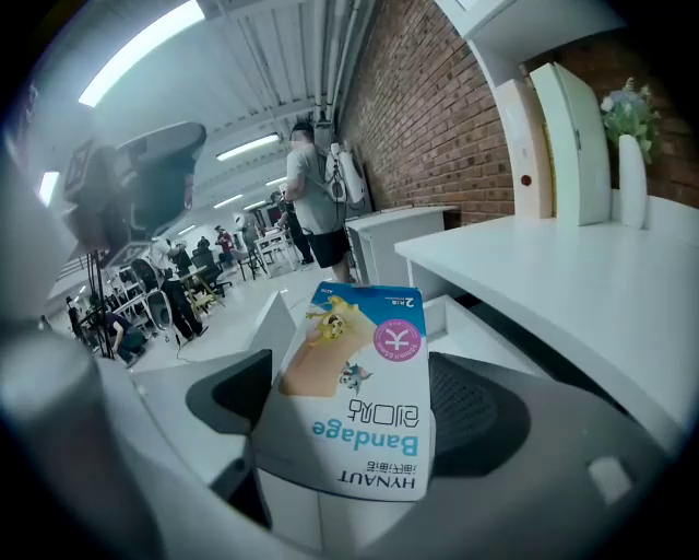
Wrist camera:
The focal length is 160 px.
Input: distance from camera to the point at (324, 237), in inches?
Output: 50.9 inches.
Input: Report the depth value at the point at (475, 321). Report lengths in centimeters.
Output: 23.0 centimeters.
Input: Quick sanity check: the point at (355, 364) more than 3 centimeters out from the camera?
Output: Yes.
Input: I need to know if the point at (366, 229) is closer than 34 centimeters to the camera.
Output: No.
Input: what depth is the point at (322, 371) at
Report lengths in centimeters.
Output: 7.4 centimeters.
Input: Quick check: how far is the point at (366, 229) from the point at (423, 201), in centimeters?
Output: 63.0 centimeters.
